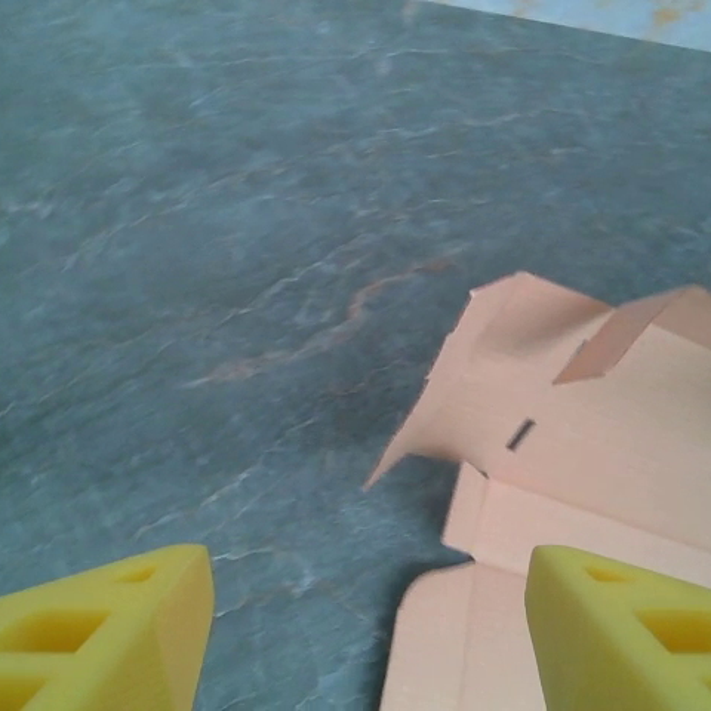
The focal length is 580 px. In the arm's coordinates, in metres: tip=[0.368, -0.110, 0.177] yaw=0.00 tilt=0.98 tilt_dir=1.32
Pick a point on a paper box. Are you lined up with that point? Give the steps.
Paper box: at (636, 445)
Where the gripper would land if lowered vertically: (234, 627)
Offset right in the picture ≈ 0.167 m
Offset up in the picture ≈ 0.074 m
Picture right, in the arm's axes = (cos(yaw), sin(yaw)) = (cos(0.00), sin(0.00)) = (1.000, 0.000)
Picture up, in the arm's axes = (-sin(yaw), cos(yaw)) = (0.000, 1.000)
Move = offset right * picture right + offset up * picture up = 0.167 * (1.000, 0.000) + 0.074 * (0.000, 1.000) = (0.167, 0.074) m
Target = tip + move = (0.368, -0.110) + (0.167, 0.074) = (0.535, -0.036) m
Distance to move = sqrt(0.167^2 + 0.074^2) = 0.183 m
Lined up (within 0.02 m)? 0.183 >= 0.02, so no
